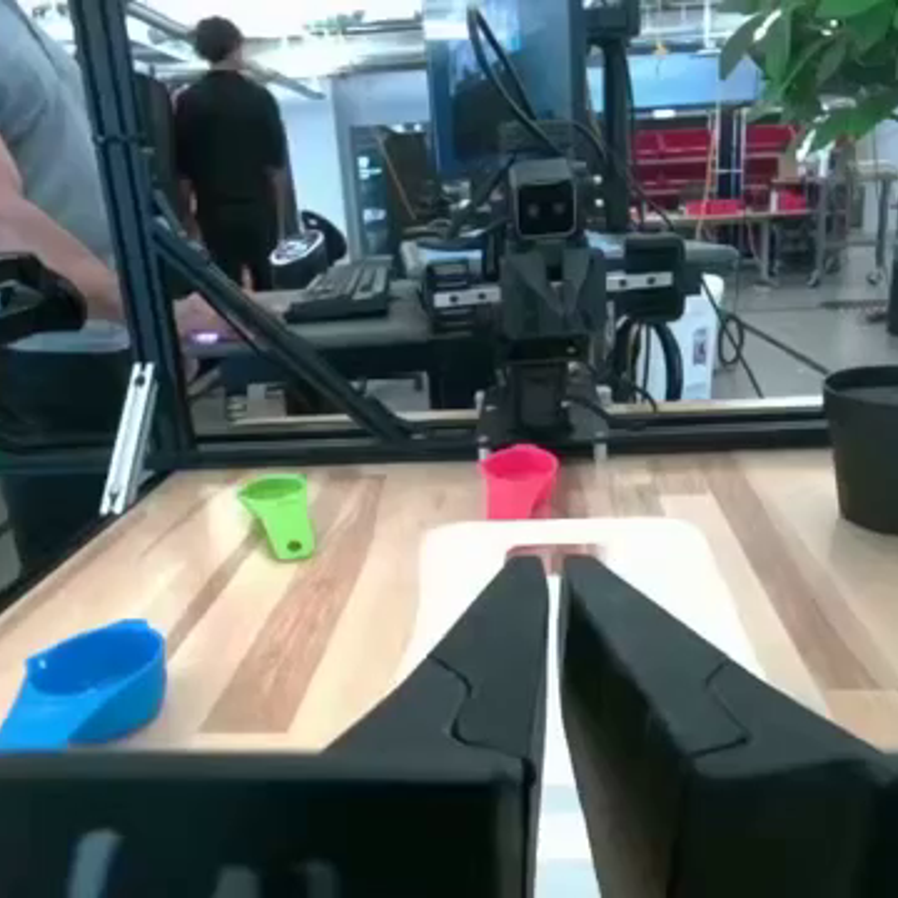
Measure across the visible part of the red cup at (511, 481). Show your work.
Actual size: about 5.5 cm
Edge pixels: (484, 484), (556, 478)
Size in the image = sqrt((556 - 484)^2 + (484 - 478)^2) = 72 px
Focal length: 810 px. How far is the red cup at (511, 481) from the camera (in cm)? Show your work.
Depth = focal length * actual size / size in the image = 810 * 5.5 / 72 = 61.9 cm
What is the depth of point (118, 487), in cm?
69.0
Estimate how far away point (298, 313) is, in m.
1.142
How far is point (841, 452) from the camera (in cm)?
57.1
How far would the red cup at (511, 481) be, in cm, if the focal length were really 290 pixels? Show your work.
Depth = focal length * actual size / size in the image = 290 * 5.5 / 72 = 22.2 cm
